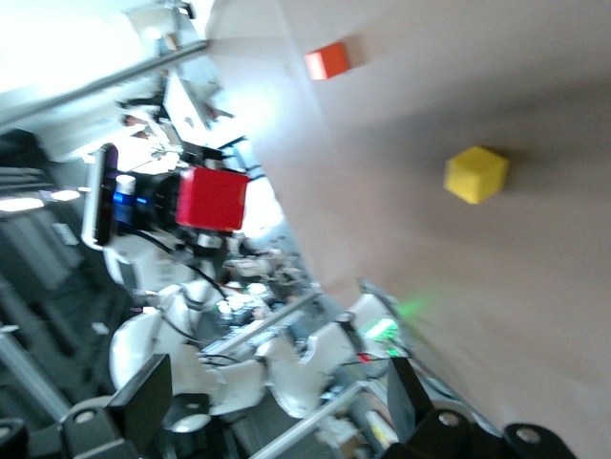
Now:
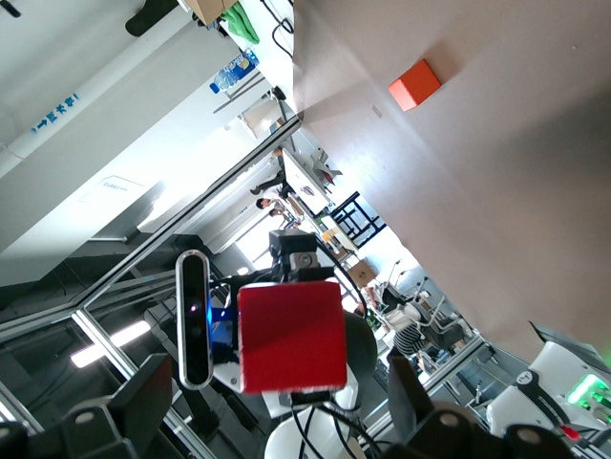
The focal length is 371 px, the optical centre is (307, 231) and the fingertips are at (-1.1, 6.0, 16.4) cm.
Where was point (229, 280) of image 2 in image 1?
[133, 174]
